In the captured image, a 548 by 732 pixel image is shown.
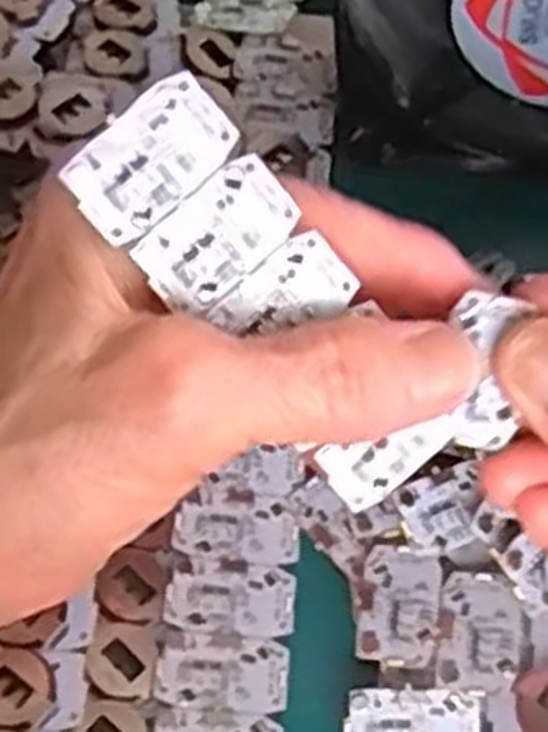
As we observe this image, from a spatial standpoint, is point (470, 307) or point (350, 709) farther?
point (350, 709)

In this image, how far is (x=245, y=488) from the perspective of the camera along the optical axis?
29.1 cm

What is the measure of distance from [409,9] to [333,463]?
0.14 meters

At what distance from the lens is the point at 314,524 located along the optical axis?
286 mm

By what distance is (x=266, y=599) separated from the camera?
0.911 ft

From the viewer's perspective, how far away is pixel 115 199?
214 mm

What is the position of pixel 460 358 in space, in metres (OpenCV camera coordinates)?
(0.036, -0.001, 0.223)

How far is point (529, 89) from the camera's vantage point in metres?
0.31

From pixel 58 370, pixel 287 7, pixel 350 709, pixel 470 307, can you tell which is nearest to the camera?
pixel 58 370

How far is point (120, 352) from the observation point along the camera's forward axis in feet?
0.68

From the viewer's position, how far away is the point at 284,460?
0.29 metres

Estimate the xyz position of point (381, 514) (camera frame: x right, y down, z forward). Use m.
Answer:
(0.026, 0.036, 0.282)

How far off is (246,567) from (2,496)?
87 millimetres

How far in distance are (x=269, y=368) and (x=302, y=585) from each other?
3.50 inches

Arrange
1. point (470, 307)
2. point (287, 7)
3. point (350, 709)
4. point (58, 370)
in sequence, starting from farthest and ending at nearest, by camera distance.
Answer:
point (287, 7)
point (350, 709)
point (470, 307)
point (58, 370)

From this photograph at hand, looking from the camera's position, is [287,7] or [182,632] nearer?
[182,632]

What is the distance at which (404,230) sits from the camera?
0.24m

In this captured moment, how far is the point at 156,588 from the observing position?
276 millimetres

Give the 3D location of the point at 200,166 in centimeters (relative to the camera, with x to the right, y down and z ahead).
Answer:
(-1.3, -3.5, 21.7)

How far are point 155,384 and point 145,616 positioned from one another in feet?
0.30

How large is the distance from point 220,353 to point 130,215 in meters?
0.03

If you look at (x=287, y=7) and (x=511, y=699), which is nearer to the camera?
(x=511, y=699)

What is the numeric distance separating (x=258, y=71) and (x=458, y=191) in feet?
0.22
